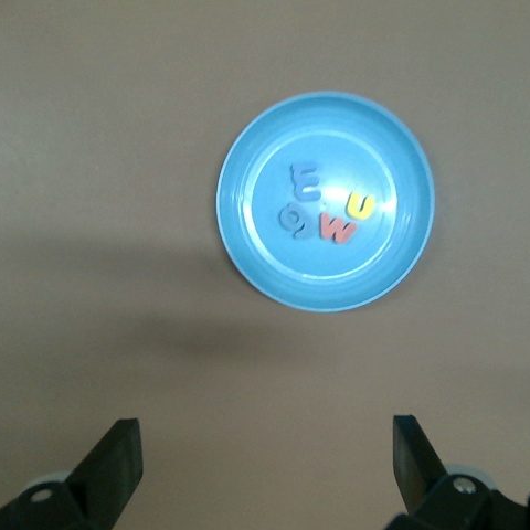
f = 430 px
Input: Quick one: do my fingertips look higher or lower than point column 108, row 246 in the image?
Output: Lower
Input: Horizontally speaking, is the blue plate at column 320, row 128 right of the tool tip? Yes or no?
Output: Yes
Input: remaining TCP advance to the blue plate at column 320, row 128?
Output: Approximately 25.2 cm
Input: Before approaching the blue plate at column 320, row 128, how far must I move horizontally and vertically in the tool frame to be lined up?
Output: 3.6 cm right; 16.0 cm up
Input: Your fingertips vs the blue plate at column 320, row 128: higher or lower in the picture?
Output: Lower
